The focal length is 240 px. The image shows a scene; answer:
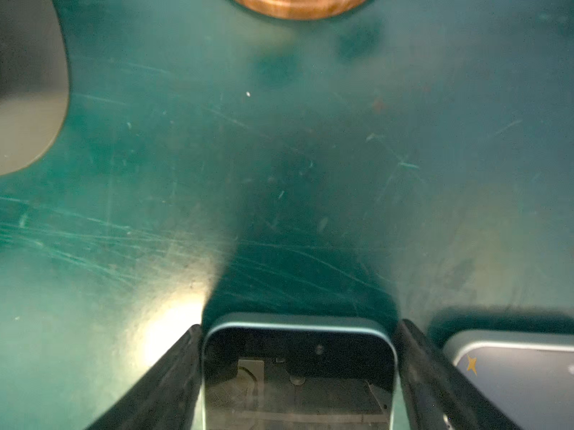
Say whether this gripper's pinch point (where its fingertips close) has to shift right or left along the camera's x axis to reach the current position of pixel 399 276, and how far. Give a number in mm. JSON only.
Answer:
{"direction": "right", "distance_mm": 42}

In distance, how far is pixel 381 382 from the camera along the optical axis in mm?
93

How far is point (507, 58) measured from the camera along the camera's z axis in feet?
0.26

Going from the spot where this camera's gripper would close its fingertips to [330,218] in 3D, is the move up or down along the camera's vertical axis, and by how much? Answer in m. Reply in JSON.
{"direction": "up", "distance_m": 0.043}

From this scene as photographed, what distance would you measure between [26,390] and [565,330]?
0.723ft

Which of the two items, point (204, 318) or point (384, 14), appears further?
point (204, 318)

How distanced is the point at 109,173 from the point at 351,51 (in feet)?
0.33

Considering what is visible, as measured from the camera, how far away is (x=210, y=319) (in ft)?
0.33

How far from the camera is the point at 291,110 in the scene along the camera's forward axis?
87 millimetres

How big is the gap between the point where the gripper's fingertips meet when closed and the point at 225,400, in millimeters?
34

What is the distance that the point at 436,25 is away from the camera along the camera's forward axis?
0.262 feet

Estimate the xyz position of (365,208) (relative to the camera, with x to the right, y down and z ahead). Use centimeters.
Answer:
(3.0, -0.3, 9.1)

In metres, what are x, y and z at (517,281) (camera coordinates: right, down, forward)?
(0.091, 0.024, 0.094)

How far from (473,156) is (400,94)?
0.116ft

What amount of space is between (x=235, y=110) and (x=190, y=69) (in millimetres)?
21

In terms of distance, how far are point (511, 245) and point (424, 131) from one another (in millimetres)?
54

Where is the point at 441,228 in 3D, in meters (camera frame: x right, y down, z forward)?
(0.060, 0.004, 0.091)

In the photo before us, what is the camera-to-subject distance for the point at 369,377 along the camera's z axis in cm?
9.2

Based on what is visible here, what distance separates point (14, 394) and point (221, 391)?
0.09m

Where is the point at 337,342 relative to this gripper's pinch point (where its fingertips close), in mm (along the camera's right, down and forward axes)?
(16, -1, -8)

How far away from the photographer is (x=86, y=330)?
0.10 meters

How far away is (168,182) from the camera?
0.305 feet

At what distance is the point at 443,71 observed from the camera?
82mm
